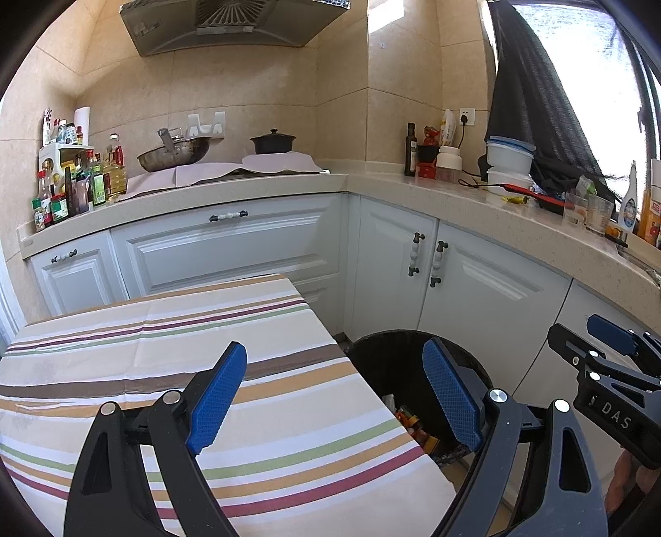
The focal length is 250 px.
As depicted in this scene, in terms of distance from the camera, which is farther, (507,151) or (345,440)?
(507,151)

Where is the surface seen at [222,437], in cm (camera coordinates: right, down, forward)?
(-11.2, 16.1, 20.0)

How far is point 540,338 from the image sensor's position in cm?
36.5

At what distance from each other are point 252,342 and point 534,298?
0.504 m

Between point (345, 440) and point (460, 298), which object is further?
point (460, 298)

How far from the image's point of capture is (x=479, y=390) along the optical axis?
0.242ft

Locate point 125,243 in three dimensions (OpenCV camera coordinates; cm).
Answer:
(-63.0, -10.0, 56.8)

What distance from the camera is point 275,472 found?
174 mm

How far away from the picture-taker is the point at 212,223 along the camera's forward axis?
69.1cm

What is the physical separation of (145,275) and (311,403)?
71.0 centimetres

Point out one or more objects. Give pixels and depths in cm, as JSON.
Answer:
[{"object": "bin", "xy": [397, 364], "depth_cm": 48.6}]

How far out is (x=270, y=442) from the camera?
20.3 cm

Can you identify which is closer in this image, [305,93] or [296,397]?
[296,397]

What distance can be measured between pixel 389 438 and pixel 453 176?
38.58 inches

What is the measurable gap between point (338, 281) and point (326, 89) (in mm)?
975

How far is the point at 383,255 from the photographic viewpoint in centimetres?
78.2

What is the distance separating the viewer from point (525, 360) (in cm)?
39.7

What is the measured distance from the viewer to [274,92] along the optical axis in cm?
104.3
